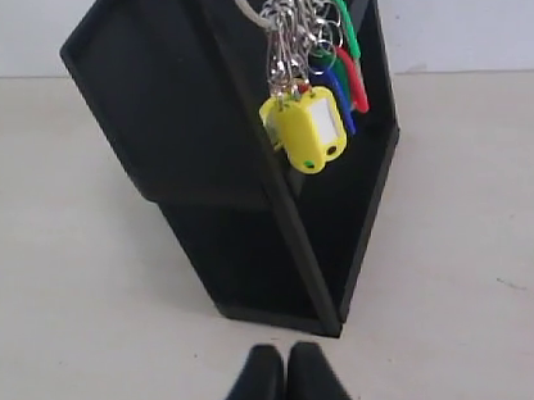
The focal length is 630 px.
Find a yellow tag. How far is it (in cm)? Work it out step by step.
Position in the image: (310, 126)
Edges: (282, 145), (340, 118)
Span in pixels = √((340 − 282)² + (145 − 118)²) = 64 px
Real span ≈ 3.6 cm
Depth = focal length × real span ÷ span in pixels = 630 × 3.6 ÷ 64 = 35.4 cm
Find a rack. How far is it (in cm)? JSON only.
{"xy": [164, 60], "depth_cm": 47.6}
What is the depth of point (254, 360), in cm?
10.4
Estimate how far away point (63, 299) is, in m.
0.595
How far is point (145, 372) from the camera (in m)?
0.520
